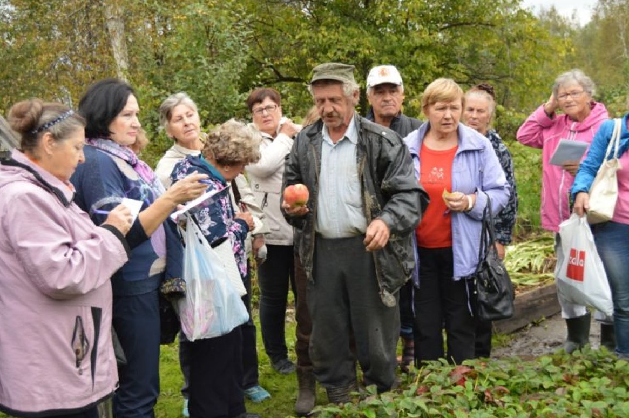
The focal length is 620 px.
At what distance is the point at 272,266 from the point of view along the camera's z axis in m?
4.66

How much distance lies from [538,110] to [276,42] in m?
13.3

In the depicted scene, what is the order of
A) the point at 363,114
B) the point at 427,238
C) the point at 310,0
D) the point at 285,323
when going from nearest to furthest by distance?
1. the point at 427,238
2. the point at 285,323
3. the point at 363,114
4. the point at 310,0

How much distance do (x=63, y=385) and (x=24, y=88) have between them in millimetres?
16646

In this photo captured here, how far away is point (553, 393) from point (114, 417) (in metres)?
2.29

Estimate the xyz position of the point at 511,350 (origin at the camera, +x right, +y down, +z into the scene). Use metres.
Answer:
(1.68, 1.21, 5.35)

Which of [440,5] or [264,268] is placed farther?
[440,5]

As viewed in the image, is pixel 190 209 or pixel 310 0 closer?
pixel 190 209

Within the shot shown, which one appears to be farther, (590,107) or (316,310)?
(590,107)

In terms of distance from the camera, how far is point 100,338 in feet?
8.51

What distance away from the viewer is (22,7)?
15781mm

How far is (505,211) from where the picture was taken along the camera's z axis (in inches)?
168

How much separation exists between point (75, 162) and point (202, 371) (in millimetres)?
1522

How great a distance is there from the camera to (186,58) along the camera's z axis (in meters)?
8.82

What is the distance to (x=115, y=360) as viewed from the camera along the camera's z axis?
2.73 metres

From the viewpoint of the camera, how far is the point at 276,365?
16.1ft

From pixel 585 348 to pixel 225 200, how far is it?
2.38 m

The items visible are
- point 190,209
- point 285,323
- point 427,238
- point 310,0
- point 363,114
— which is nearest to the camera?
point 190,209

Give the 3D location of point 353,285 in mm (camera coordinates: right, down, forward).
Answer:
(224, 440, 3601)

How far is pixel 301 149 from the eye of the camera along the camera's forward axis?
3747mm

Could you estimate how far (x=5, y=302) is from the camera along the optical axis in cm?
239

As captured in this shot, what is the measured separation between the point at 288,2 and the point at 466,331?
15350 millimetres

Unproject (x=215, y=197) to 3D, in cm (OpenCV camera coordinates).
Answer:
(-53, -6, 334)
